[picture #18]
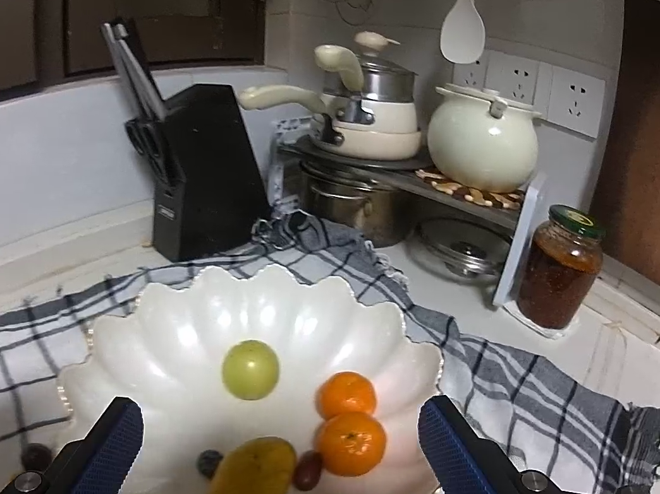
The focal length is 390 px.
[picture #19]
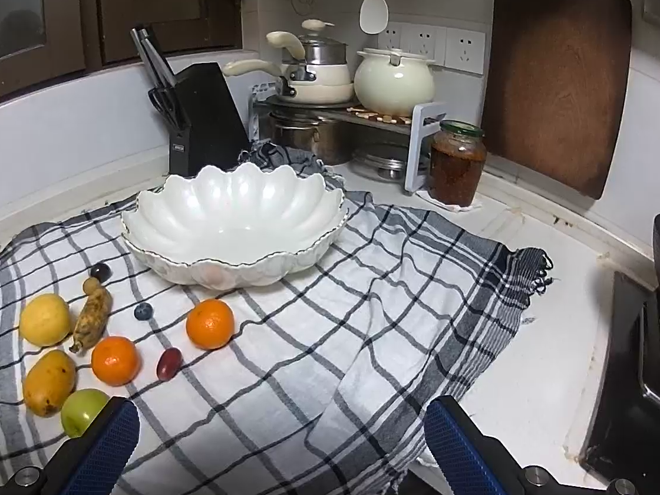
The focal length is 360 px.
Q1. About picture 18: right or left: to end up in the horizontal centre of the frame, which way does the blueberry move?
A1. right

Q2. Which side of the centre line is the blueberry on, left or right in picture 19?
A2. left

